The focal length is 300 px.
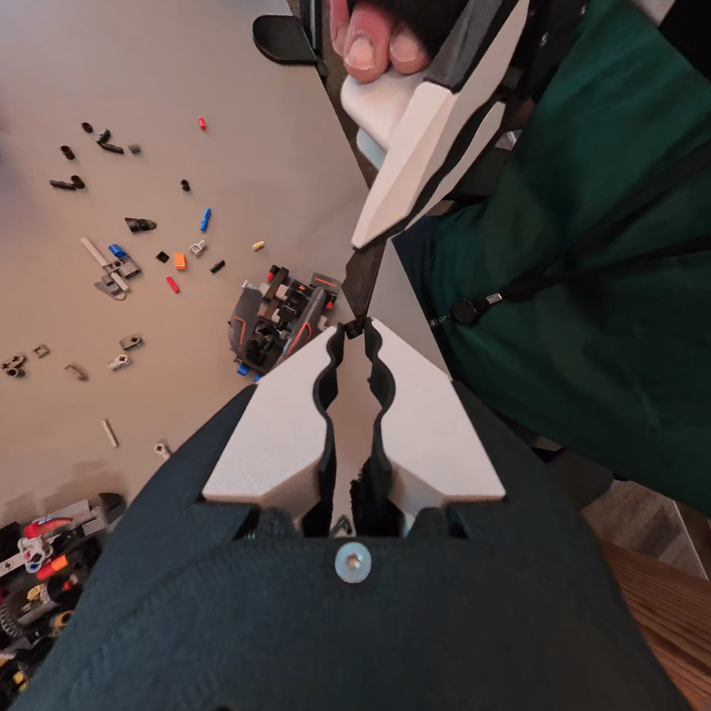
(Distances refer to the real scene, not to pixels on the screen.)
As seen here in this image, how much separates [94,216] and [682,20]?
395 mm

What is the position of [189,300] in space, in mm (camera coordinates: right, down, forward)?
(-157, -52, 283)

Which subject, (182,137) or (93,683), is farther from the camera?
(182,137)

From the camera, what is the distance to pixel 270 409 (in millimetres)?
84

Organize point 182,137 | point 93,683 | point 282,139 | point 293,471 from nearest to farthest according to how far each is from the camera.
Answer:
point 93,683 < point 293,471 < point 182,137 < point 282,139

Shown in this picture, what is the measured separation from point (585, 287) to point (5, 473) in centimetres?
48.3

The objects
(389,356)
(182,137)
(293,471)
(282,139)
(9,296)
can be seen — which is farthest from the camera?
(282,139)

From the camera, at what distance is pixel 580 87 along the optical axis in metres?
0.231

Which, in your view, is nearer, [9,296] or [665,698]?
[665,698]

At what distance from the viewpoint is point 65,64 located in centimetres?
27.9

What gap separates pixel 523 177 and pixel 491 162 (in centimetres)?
26.7

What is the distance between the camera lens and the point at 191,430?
0.873 ft

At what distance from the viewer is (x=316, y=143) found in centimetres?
35.6

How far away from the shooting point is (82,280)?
0.843 feet

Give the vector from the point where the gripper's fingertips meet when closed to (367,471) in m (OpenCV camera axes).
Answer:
(0.012, 0.135, 0.156)

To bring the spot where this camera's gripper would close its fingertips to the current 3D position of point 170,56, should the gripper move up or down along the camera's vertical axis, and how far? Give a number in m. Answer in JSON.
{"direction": "up", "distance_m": 0.299}

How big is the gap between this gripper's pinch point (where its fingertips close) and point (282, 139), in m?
0.312

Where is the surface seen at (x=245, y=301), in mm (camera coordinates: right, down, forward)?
(-73, -35, 198)

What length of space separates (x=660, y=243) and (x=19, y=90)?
0.539 metres

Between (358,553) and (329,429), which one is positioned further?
(329,429)

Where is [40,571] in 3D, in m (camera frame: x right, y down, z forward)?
(-0.212, 0.146, 0.201)

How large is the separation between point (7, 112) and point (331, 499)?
1.471 ft

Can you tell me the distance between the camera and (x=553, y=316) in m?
0.283

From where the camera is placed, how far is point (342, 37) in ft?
0.419

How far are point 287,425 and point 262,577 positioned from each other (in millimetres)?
36

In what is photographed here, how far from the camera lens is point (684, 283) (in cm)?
20.4

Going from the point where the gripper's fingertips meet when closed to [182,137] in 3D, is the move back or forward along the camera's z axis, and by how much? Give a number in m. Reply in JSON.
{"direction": "forward", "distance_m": 0.153}
